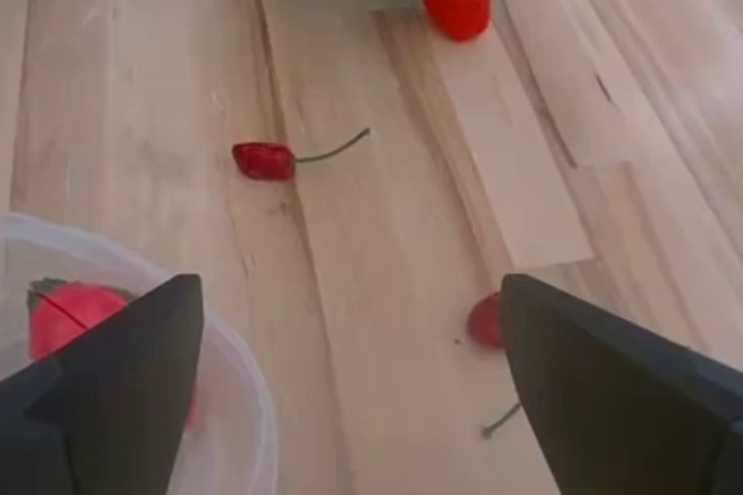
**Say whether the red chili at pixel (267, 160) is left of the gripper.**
Yep

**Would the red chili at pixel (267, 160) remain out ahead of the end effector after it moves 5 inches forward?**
Yep

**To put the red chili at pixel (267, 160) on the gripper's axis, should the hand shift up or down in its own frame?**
down

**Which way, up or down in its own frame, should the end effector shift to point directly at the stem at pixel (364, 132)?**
down

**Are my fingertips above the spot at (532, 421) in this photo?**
Yep

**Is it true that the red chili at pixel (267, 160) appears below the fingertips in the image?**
Nope

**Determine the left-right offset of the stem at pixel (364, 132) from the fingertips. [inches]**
0.8 right

